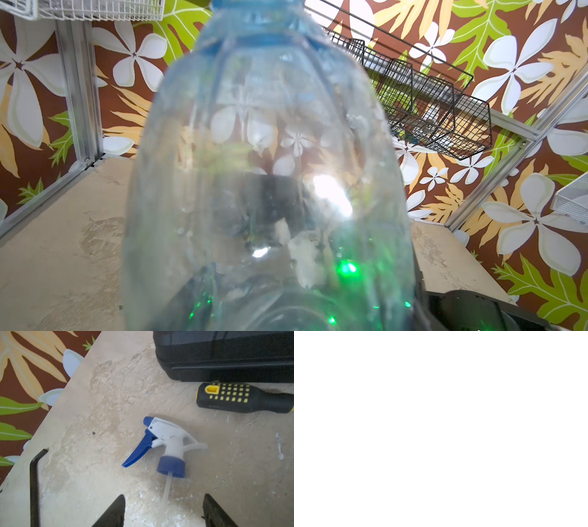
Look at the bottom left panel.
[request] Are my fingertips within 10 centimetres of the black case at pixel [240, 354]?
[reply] No.
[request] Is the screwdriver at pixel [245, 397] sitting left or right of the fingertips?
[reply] Right.
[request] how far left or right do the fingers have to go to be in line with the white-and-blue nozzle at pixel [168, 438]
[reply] Right: 0.6 centimetres.
